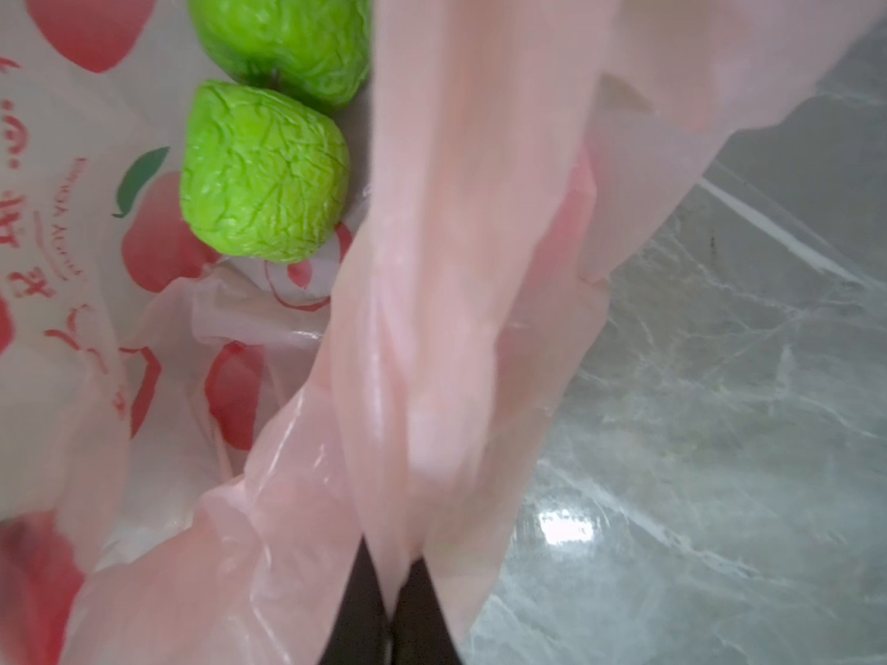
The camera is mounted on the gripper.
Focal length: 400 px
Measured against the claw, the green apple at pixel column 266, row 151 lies left.
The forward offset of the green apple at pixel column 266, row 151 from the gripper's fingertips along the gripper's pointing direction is 9 centimetres.
